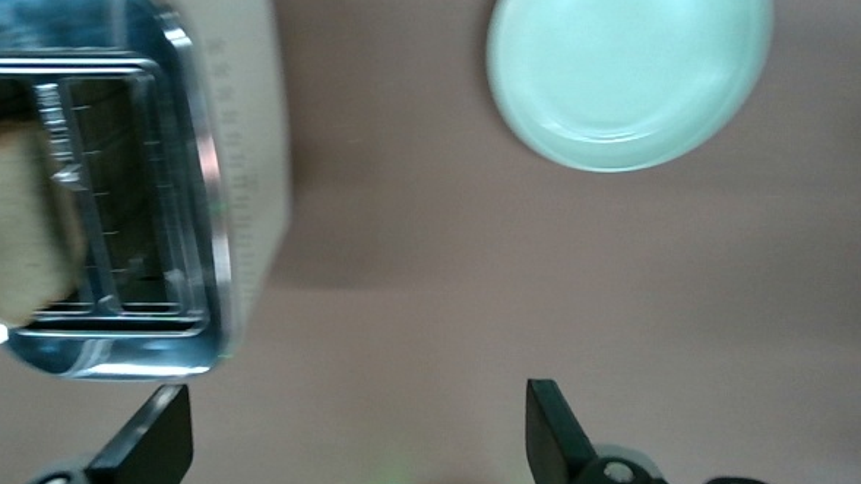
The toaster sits 20 centimetres from the gripper's fingertips.
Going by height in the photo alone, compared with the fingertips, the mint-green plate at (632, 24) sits higher.
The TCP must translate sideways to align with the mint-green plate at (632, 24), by 19 centimetres to the right.
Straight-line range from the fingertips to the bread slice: 23 centimetres.
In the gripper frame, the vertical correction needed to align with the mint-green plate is 16 centimetres up.
